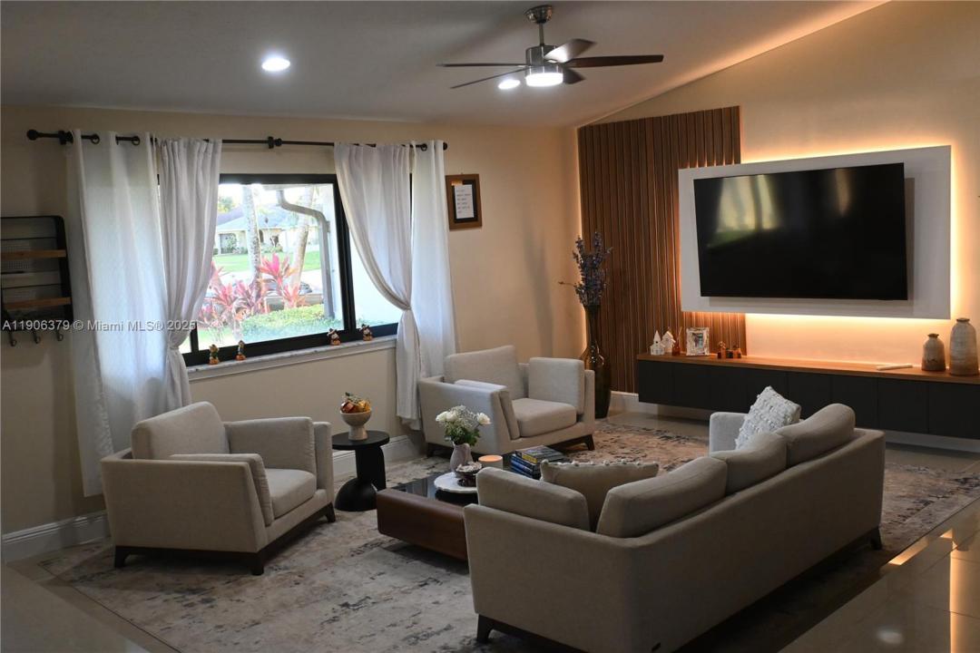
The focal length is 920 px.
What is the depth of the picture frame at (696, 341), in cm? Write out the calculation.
Edges: (697, 327), (697, 356)
Actual size ≈ 22.8 cm
Size in the image = 356 - 327 = 29 px
Depth = focal length × actual size / size in the image = 920 × 22.8 / 29 = 723.3 cm
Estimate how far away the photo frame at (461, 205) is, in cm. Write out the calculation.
Edges: (462, 174), (465, 229)
Actual size ≈ 42.1 cm
Size in the image = √((465 - 462)² + (229 - 174)²) = 55 px
Depth = focal length × actual size / size in the image = 920 × 42.1 / 55 = 704.2 cm
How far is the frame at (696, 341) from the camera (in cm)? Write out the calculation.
Edges: (697, 327), (697, 356)
Actual size ≈ 22.8 cm
Size in the image = 356 - 327 = 29 px
Depth = focal length × actual size / size in the image = 920 × 22.8 / 29 = 723.3 cm
